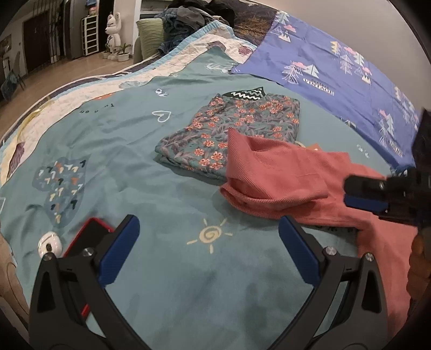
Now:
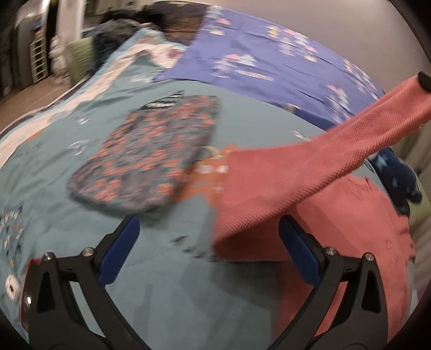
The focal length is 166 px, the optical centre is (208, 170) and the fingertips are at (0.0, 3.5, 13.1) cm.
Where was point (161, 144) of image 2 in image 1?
[259, 131]
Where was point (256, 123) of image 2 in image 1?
[329, 131]
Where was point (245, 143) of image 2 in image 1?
[325, 146]
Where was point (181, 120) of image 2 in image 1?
[271, 114]
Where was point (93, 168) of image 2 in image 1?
[190, 137]
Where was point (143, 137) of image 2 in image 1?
[237, 120]
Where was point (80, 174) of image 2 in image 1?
[174, 140]
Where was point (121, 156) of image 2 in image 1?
[218, 132]
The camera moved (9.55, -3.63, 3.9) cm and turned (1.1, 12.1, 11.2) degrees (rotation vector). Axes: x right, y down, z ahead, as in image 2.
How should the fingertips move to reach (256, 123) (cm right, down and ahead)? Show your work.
In image 1: (329, 131)
Lens distortion: too large to triangulate
Depth by eye ≈ 31.8 cm
Right of the camera ≈ 9.7 cm
Down from the camera ≈ -9.4 cm
From the fingertips = (right, down, depth) - fingertips = (9.7, -9.4, 31.8) - (0.0, 3.5, 13.1) = (9.7, -12.9, 18.7) cm
Is that point where the fingertips would close? no
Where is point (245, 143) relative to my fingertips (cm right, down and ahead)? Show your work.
In image 1: (325, 146)
Lens distortion: too large to triangulate
Depth by eye ≈ 27.1 cm
Right of the camera ≈ 6.3 cm
Down from the camera ≈ -4.4 cm
From the fingertips = (right, down, depth) - fingertips = (6.3, -4.4, 27.1) - (0.0, 3.5, 13.1) = (6.3, -7.9, 14.0) cm
Is that point where the fingertips would close? no
